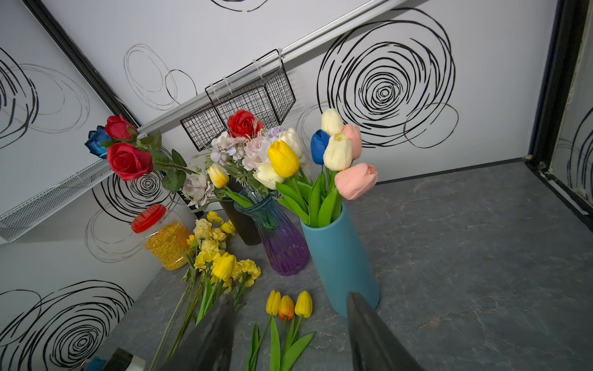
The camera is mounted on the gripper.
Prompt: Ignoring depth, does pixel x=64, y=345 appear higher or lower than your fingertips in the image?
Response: Lower

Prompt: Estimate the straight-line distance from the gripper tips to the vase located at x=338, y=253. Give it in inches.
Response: 9.0 inches

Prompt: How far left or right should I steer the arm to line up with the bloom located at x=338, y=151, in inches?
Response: Right: 2.1 inches

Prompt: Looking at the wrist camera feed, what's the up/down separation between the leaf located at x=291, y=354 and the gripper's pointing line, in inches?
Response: Down: 13.2 inches

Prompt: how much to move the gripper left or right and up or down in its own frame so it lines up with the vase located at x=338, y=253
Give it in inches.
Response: Right: 2.8 inches / down: 5.3 inches

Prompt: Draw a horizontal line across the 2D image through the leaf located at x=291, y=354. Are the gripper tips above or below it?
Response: Above

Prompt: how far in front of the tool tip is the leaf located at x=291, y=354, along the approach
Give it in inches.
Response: 5.7 inches

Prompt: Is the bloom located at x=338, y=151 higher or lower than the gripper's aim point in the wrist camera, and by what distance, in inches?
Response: Up: 0.5 inches

